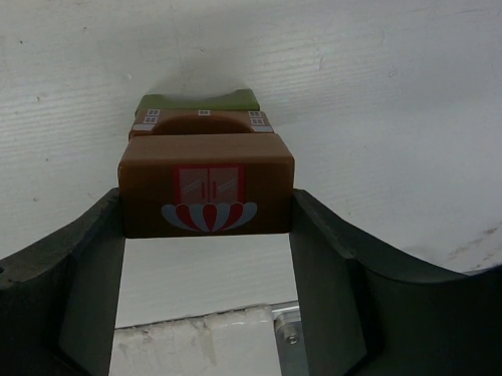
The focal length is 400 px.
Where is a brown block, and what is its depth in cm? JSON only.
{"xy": [186, 185], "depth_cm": 13.2}
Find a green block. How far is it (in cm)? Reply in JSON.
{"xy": [242, 100], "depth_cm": 20.5}
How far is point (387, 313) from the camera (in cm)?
6.6
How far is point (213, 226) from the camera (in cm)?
13.8
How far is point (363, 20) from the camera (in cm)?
20.1
